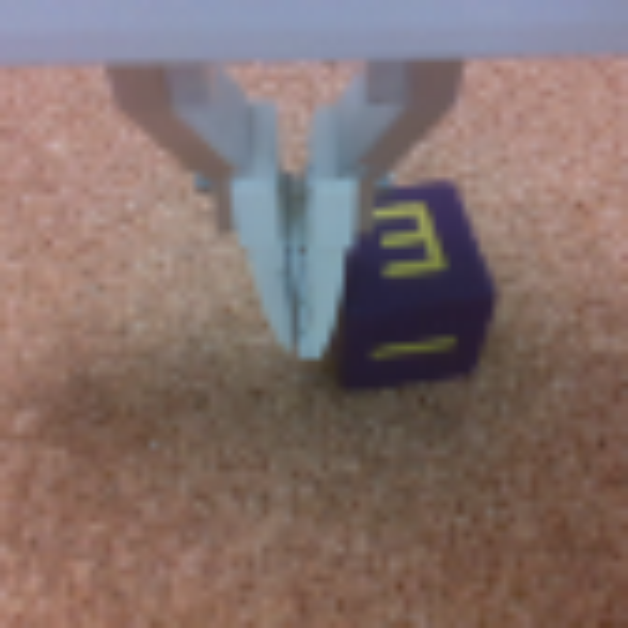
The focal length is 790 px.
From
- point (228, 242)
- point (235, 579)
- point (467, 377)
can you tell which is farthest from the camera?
point (228, 242)

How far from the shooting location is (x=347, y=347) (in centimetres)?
26.0

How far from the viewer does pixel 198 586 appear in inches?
6.57

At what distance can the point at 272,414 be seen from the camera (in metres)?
0.189

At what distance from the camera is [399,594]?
0.165 m

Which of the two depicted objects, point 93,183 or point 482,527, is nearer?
point 482,527

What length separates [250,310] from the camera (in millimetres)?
207

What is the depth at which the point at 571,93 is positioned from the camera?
25.9cm

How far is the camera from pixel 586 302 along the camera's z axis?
20.8 cm

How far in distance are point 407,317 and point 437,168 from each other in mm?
47

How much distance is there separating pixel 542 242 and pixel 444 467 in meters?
0.076

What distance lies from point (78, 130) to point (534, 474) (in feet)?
0.559

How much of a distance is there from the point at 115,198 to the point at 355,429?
0.334 feet

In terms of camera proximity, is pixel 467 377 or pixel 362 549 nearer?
pixel 362 549

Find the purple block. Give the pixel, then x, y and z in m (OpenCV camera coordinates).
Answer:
(422, 302), at (0.031, -0.004, 0.244)

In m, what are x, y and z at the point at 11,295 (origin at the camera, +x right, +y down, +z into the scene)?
(-0.083, -0.005, 0.211)

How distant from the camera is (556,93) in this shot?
0.847ft

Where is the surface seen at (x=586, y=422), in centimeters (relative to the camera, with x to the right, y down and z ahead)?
(6.3, 2.6, 18.8)
